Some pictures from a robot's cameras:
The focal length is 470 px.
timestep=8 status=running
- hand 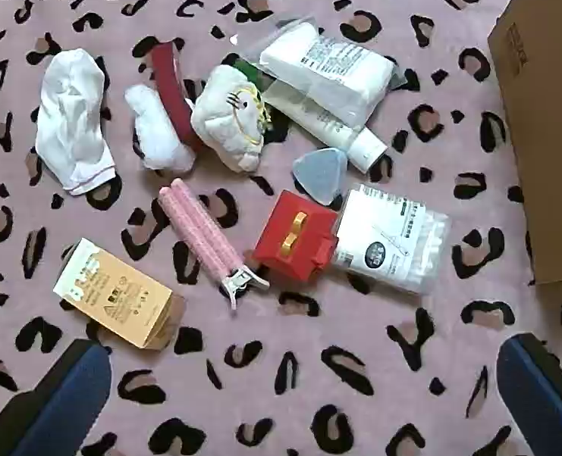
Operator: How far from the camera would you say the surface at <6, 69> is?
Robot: 39cm
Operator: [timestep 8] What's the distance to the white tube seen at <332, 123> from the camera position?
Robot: 36cm
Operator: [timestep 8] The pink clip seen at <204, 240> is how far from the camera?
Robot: 34cm
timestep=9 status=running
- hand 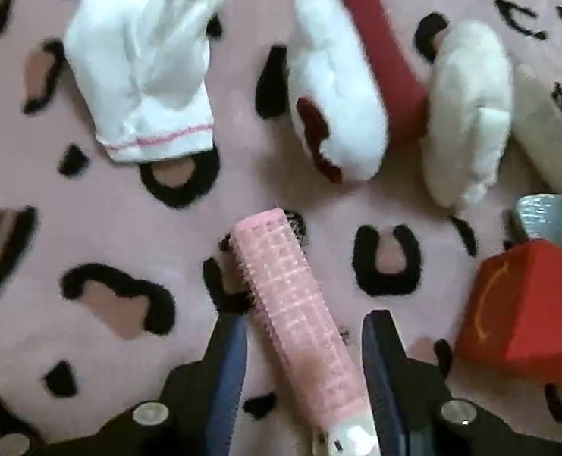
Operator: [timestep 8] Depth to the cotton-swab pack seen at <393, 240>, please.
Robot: 32cm
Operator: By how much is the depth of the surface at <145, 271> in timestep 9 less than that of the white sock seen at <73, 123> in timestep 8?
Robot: 16cm
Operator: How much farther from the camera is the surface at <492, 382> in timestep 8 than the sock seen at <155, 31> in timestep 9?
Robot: 16cm
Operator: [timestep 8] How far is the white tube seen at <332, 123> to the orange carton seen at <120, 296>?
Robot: 21cm
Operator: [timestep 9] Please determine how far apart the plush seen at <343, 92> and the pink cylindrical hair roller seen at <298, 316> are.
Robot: 8cm
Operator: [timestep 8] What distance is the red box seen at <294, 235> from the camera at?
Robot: 32cm
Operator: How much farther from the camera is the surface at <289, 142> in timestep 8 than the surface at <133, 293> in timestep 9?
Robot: 20cm
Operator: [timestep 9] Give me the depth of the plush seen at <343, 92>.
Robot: 17cm
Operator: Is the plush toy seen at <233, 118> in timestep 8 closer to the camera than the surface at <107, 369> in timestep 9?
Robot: no
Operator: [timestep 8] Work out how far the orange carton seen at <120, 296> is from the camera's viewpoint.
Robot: 31cm
